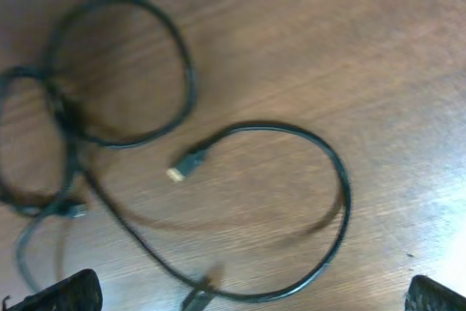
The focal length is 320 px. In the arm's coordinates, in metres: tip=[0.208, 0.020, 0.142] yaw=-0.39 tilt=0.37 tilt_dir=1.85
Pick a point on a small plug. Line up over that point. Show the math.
Small plug: at (193, 159)
Spot straight below the gripper: (303, 191)
Error right in the image ≈ -0.089 m
Error up in the image ≈ 0.023 m
Image right, in the arm's axes = (cos(yaw), sin(yaw)) = (cos(-0.39), sin(-0.39)) = (0.925, -0.380)
Image up, in the arm's axes = (-sin(yaw), cos(yaw)) = (0.380, 0.925)
Move = error right * image right + error up * image up = -0.089 * (0.925, -0.380) + 0.023 * (0.380, 0.925) = (-0.074, 0.055) m
New position = tip + move = (0.208, 0.020) + (-0.074, 0.055) = (0.134, 0.075) m
Distance to move = sqrt((-0.074)^2 + 0.055^2) = 0.092 m
Lined up already (within 0.02 m)? 0.092 >= 0.02, so no
